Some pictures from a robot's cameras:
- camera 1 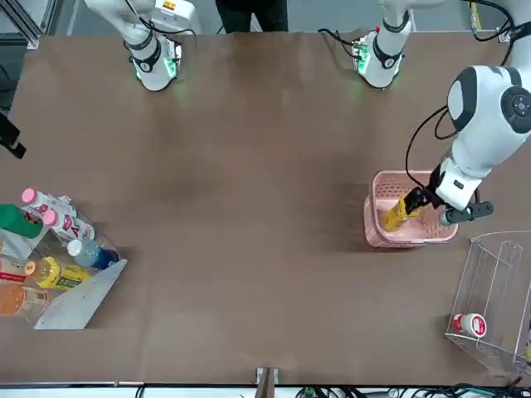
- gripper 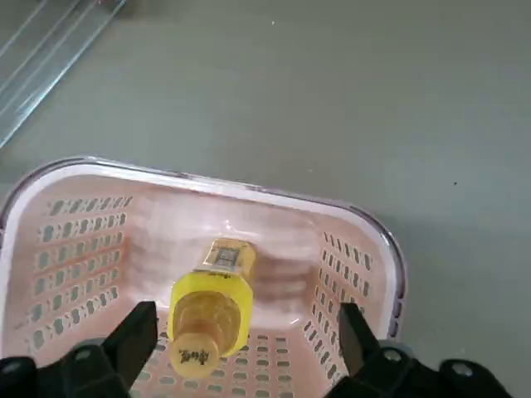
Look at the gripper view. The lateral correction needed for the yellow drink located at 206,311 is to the left.
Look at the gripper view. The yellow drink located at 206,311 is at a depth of 20.9 cm.
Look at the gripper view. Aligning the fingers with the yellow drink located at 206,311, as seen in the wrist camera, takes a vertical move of 2.7 cm down.
